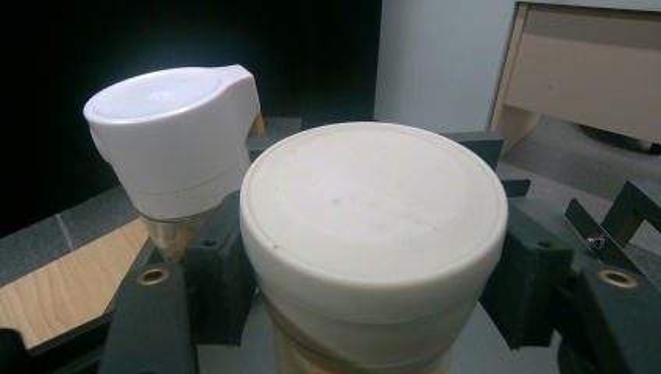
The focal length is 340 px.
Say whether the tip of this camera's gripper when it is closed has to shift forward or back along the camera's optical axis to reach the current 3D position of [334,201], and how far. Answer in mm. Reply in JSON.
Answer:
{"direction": "back", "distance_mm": 45}

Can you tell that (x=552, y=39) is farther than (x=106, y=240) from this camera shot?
Yes

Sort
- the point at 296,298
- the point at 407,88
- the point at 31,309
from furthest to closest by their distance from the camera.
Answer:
the point at 407,88 → the point at 31,309 → the point at 296,298

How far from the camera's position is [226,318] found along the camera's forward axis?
0.07 m

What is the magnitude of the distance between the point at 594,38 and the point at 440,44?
476mm

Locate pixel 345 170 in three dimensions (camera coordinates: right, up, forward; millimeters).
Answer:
(3, 4, 75)

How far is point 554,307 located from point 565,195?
157.5 centimetres

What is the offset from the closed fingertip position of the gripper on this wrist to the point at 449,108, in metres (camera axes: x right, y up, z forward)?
(0.492, 0.335, 1.301)

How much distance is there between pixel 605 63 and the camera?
1.01 metres

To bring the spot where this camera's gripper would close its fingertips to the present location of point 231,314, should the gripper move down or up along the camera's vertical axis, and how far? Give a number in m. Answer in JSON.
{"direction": "down", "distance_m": 0.021}

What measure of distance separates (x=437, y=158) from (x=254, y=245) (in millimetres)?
45

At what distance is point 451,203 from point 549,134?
202.4 centimetres

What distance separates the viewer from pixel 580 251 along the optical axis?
21.2 cm

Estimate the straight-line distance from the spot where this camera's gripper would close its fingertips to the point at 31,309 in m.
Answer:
0.46

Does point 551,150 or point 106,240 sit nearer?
point 106,240

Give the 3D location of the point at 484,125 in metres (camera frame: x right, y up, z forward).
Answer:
(0.622, 0.249, 1.364)

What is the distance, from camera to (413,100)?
4.924ft

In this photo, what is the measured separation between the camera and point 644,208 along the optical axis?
0.19 m

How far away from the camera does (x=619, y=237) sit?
0.656 feet

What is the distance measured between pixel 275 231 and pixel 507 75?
1394mm

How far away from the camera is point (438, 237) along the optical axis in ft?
0.20

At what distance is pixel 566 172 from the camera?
4.865ft

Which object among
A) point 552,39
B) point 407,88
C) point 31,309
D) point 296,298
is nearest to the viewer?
point 296,298

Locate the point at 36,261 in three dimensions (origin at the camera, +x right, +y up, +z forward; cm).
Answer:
(-112.2, -28.3, 128.8)

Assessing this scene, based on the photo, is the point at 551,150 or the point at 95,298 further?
the point at 551,150

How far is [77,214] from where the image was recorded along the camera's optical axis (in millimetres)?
1481

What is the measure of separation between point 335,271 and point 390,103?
63.21 inches
